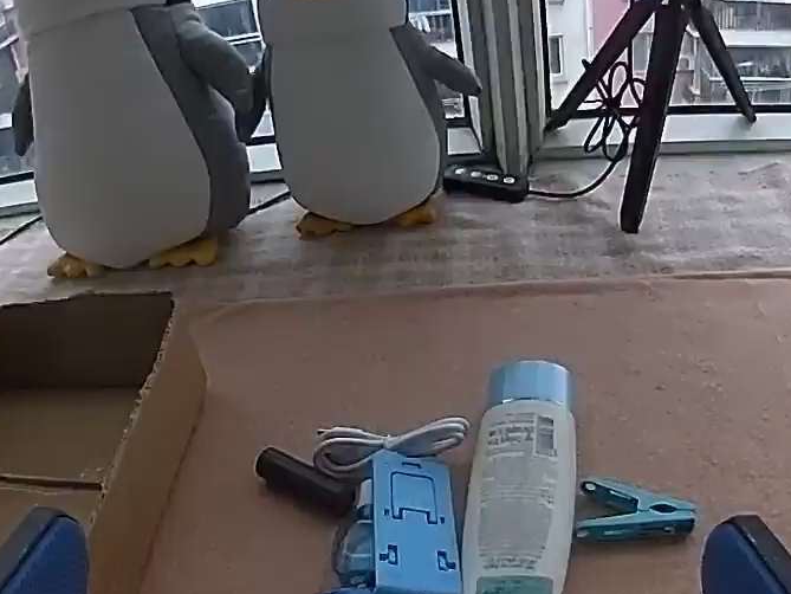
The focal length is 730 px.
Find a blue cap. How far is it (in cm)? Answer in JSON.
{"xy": [529, 378], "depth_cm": 35.5}
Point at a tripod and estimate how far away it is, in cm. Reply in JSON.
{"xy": [673, 4], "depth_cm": 44.5}
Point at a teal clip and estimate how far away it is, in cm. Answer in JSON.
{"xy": [634, 516], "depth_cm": 29.7}
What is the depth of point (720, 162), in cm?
56.2
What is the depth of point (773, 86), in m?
0.583
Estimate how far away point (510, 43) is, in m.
0.519
